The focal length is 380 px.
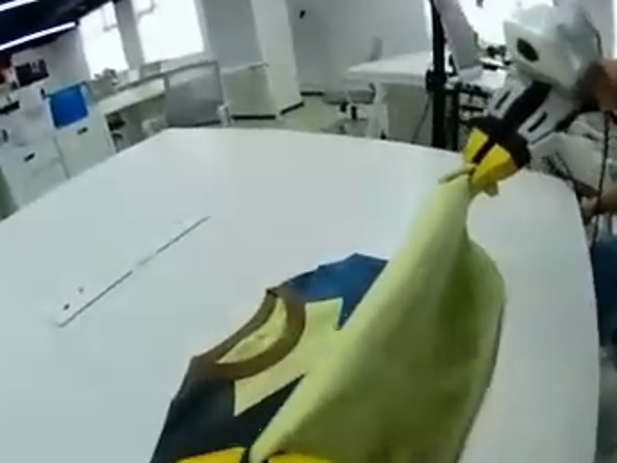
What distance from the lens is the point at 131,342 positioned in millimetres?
361

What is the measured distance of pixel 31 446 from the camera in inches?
9.43

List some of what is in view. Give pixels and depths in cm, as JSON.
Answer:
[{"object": "pale yellow garment", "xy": [394, 356], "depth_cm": 17.8}]

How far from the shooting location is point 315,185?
0.666 meters

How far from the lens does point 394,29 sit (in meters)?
4.371

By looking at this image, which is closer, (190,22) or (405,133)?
(405,133)

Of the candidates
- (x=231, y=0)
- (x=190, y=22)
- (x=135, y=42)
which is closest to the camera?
(x=231, y=0)

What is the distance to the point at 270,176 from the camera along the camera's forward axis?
28.33 inches

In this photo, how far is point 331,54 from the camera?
16.084 ft

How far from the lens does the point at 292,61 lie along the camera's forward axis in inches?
182.93

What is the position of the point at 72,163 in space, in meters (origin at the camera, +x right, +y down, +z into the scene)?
(-1.501, -0.504, 2.095)

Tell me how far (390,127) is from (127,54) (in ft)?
17.709

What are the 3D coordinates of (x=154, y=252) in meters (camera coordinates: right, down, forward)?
(-0.222, 0.027, 0.517)

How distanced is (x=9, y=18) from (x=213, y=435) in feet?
22.619

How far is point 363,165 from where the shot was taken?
28.74 inches

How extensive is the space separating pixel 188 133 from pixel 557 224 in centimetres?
102.5

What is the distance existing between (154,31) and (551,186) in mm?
6399

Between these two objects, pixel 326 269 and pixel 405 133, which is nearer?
pixel 326 269
